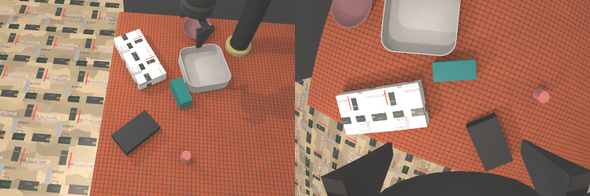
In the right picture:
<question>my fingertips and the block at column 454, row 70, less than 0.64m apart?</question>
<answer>yes</answer>
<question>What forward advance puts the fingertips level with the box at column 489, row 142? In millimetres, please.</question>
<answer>approximately 299mm</answer>
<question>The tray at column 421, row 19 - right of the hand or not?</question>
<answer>no</answer>
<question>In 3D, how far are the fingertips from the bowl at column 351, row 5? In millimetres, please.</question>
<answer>approximately 445mm</answer>
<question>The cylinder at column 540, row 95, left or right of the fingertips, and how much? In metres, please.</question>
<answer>0.189m to the right</answer>
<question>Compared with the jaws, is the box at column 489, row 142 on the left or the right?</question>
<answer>right</answer>
